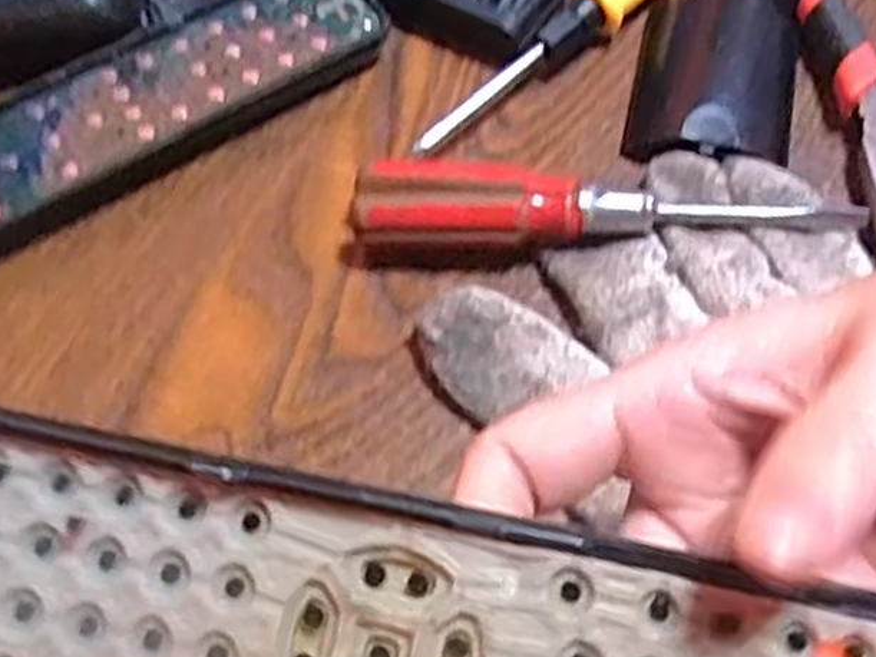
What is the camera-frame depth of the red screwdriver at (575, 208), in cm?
31.1
